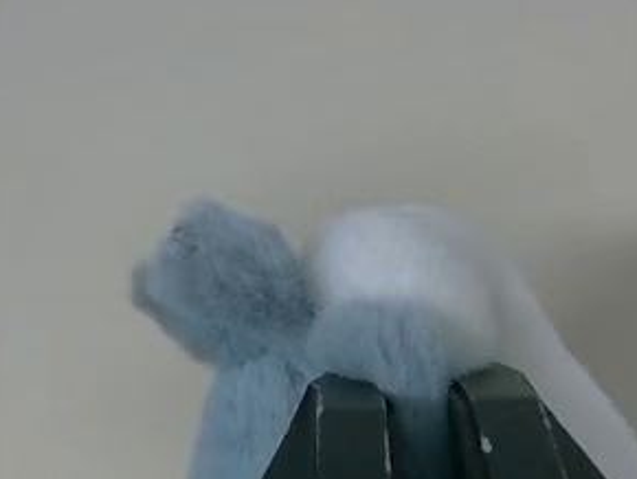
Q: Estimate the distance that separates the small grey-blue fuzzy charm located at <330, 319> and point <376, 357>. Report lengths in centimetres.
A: Approximately 0.8 centimetres.
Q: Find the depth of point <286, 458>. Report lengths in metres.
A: Approximately 0.074 metres.
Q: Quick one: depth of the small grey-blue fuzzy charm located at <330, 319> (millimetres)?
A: Approximately 94 millimetres.
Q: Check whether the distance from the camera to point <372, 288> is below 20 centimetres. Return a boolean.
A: True
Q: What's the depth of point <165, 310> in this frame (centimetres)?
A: Approximately 10.2 centimetres.
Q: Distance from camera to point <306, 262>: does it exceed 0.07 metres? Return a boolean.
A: True
